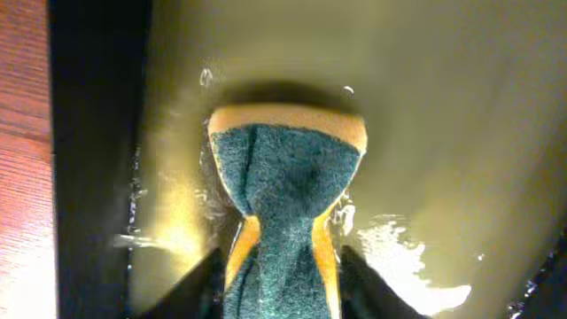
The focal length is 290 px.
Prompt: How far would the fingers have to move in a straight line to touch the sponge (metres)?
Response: 0.038 m

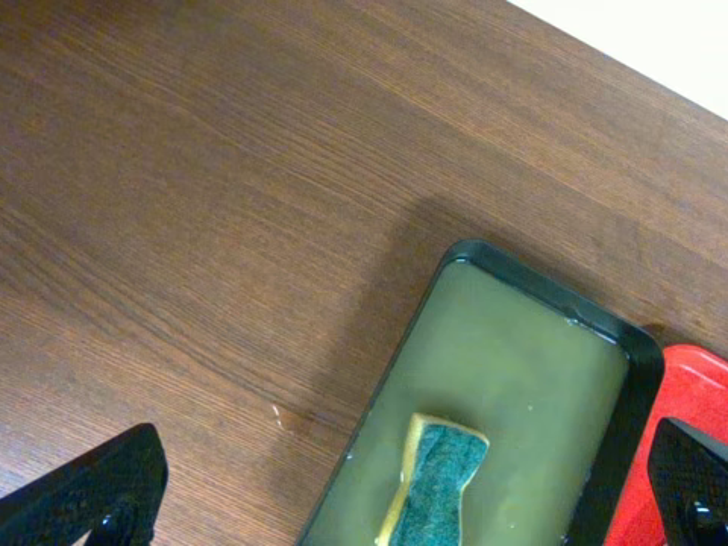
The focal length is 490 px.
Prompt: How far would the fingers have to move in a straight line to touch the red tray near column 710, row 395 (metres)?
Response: 0.409 m

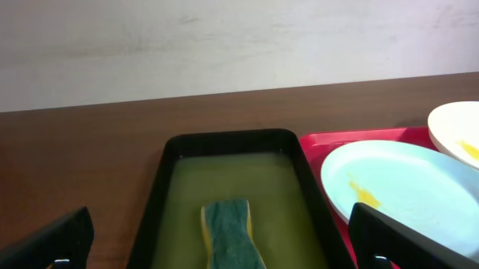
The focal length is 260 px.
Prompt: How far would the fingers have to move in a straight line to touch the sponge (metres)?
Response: 0.160 m

